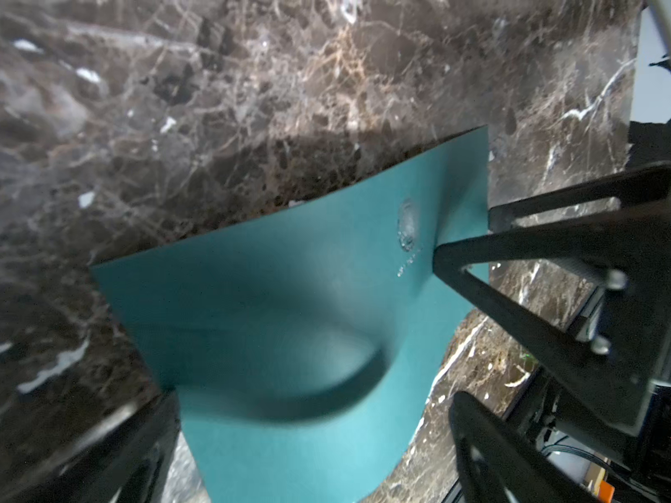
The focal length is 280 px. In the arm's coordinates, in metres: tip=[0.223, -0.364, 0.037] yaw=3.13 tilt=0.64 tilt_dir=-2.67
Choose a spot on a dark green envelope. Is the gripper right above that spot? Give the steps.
Dark green envelope: at (295, 322)
Spot straight below the gripper: (271, 364)
Error right in the picture ≈ 0.008 m
Error up in the picture ≈ 0.017 m
Picture right, in the arm's axes = (cos(yaw), sin(yaw)) = (cos(3.13), sin(3.13)) = (-1.000, 0.012)
Picture up, in the arm's axes = (-sin(yaw), cos(yaw)) = (-0.012, -1.000)
Move = error right × picture right + error up × picture up = 0.008 × (-1.000, 0.012) + 0.017 × (-0.012, -1.000) = (-0.008, -0.017) m
Goal = tip + move = (0.223, -0.364) + (-0.008, -0.017) = (0.215, -0.381) m
Distance to move = √((-0.008)² + (-0.017)²) = 0.019 m
Lined up (within 0.02 m)? 0.019 < 0.02, so yes
